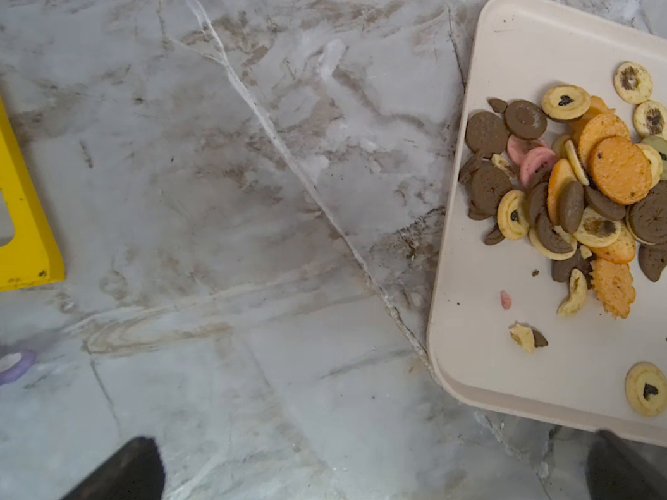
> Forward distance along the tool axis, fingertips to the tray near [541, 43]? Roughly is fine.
Estimated 0.27 metres.
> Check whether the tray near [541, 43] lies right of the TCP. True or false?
true
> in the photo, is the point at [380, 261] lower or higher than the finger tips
In the photo, the point at [380, 261] appears higher than the finger tips.
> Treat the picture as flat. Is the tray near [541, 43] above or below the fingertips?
In the picture, the tray near [541, 43] is above the fingertips.
